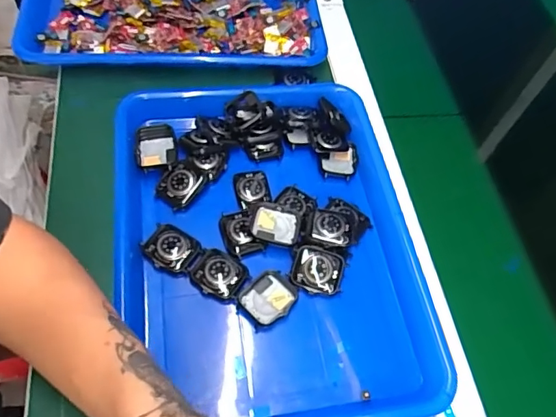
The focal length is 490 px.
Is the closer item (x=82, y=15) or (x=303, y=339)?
(x=303, y=339)

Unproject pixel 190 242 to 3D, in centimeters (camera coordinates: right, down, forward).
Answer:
(-7.6, 2.9, 42.1)

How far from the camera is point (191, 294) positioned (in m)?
0.40

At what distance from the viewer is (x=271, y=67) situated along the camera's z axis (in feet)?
1.75

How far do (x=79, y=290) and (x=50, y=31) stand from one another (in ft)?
1.15

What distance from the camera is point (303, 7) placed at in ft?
1.88

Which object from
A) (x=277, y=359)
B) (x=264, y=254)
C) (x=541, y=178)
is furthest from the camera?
(x=541, y=178)

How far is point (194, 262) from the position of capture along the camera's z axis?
16.25 inches

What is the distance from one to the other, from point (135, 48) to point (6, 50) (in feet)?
3.26

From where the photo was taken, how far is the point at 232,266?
0.41m

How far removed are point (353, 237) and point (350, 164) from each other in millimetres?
92

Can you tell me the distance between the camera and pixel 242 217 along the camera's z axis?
43.4 cm

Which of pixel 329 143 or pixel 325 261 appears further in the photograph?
pixel 329 143

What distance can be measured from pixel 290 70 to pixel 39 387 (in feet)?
1.26

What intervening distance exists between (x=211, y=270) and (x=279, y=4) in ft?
1.19

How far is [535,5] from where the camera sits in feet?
2.42

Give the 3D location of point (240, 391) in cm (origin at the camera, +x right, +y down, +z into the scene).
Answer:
(-2.8, 13.8, 36.8)

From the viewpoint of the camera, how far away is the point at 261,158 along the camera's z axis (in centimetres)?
47.9

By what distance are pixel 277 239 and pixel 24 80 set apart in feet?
4.14

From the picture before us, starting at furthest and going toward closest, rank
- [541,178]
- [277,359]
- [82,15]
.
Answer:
[541,178] > [82,15] > [277,359]

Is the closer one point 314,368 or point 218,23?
point 314,368

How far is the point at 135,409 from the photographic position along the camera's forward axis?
0.25 meters

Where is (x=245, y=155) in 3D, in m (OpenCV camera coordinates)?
(-0.032, -0.052, 0.480)
